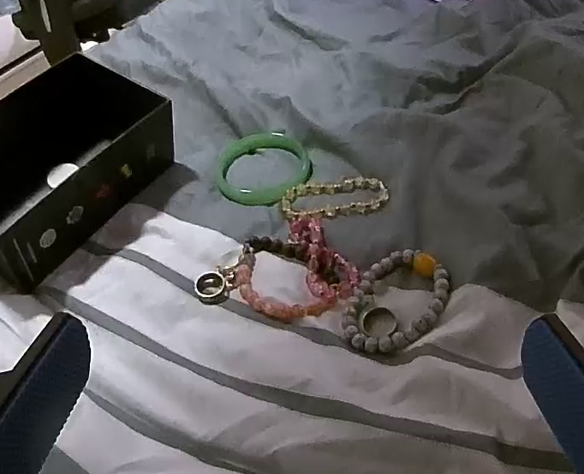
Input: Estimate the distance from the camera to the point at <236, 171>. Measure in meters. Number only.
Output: 0.416
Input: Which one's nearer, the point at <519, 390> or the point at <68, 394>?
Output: point at <68, 394>
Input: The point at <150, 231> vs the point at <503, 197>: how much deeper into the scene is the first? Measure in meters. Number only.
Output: 0.049
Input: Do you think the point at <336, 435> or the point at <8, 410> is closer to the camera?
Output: point at <8, 410>
